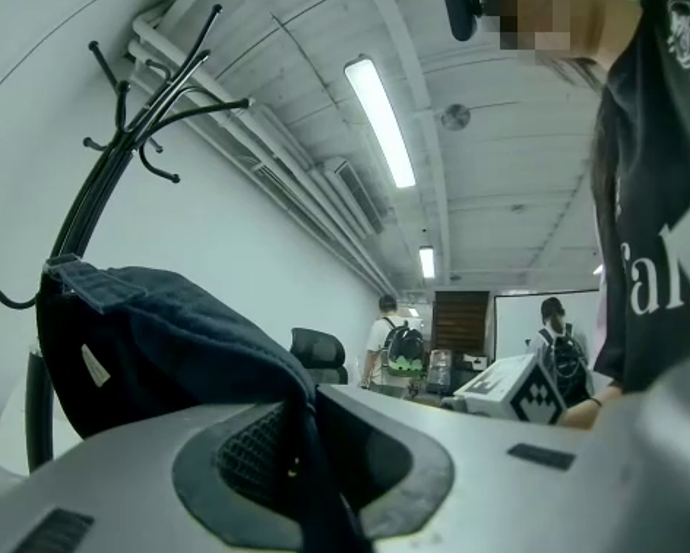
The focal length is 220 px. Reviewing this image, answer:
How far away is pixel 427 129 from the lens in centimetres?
151.5

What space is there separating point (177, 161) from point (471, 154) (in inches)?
101.23

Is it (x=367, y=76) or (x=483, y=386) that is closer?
(x=483, y=386)

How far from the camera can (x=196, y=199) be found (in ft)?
4.754

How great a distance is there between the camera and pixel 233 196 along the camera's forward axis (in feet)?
5.833

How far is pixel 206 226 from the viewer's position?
5.050 feet

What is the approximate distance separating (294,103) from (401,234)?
7.875 feet

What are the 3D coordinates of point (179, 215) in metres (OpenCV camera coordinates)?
(-1.217, -0.461, 1.319)

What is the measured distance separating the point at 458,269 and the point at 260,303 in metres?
3.840

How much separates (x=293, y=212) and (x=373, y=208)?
98.0 cm

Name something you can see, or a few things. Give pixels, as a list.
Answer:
- cap (162, 337)

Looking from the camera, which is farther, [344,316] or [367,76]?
[344,316]

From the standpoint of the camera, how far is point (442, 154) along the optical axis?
193.5cm

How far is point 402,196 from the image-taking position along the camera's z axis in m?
2.590

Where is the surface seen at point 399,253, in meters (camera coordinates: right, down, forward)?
(1.005, -0.410, 4.050)

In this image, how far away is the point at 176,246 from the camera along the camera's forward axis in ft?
4.276

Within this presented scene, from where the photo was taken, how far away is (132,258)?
3.319 ft

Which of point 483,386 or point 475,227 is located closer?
point 483,386
